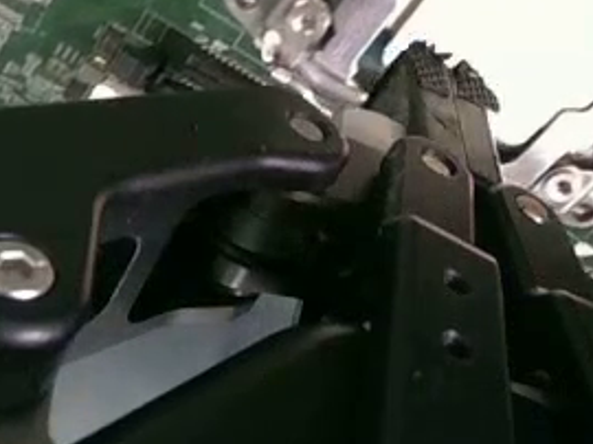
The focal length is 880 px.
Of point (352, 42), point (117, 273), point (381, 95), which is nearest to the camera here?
point (117, 273)

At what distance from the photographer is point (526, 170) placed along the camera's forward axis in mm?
192

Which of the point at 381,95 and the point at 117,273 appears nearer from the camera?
the point at 117,273

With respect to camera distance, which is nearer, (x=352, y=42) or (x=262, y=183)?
(x=262, y=183)

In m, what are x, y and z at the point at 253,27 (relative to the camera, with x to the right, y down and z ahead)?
(-0.009, -0.041, 0.183)

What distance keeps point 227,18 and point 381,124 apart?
66 millimetres

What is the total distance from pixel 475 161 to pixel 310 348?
0.184 feet

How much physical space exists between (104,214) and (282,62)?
4.20 inches

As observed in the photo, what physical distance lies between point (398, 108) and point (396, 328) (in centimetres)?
6.7

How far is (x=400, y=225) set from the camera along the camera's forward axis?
99 mm

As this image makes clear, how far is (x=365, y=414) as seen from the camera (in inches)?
2.97

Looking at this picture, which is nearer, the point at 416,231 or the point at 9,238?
the point at 9,238

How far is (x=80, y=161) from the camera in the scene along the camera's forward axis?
87 mm

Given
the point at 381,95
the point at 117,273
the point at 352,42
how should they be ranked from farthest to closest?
1. the point at 352,42
2. the point at 381,95
3. the point at 117,273

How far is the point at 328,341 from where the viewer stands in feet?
0.282

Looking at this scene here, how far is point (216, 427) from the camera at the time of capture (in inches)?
2.86

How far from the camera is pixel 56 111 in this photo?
0.092m

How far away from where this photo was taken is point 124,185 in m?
0.087

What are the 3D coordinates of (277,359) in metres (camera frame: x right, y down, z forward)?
(-0.002, 0.013, 0.082)

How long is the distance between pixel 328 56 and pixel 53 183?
106 millimetres

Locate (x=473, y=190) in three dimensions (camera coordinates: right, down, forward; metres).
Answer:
(0.026, -0.005, 0.126)

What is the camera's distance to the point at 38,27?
0.190 m
